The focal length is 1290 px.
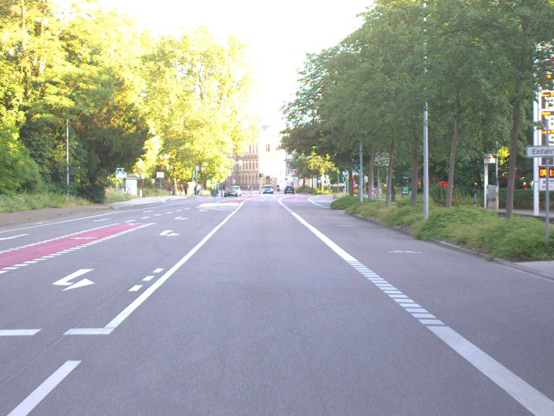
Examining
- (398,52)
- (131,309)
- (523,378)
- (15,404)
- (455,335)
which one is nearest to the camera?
(15,404)

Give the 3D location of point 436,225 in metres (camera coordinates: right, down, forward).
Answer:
(4.84, 0.52, 38.99)

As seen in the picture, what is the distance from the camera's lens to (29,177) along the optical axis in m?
77.9

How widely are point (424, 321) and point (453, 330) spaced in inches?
35.1

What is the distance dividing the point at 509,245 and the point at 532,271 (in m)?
3.74

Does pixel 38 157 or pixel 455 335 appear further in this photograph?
pixel 38 157

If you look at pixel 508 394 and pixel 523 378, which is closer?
pixel 508 394

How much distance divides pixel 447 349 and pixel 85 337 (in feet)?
11.7

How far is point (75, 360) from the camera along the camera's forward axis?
11.1m

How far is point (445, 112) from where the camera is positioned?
40894 mm

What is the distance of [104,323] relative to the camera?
14.0 metres

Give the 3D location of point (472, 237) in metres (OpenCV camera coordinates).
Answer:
(5.05, 0.76, 33.23)

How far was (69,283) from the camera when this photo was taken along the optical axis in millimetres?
20011

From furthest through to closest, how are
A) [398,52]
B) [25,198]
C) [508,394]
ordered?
[25,198] > [398,52] > [508,394]

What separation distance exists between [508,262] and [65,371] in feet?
58.5

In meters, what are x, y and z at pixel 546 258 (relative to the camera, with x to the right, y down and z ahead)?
(5.53, 1.02, 26.37)

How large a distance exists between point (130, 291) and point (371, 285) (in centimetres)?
393

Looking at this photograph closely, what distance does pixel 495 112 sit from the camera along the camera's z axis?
38895mm

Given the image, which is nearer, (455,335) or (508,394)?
(508,394)

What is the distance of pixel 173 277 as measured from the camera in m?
20.6

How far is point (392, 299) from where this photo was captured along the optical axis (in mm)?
17393

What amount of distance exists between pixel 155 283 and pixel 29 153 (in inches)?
2334

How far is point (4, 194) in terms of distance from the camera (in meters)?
76.8
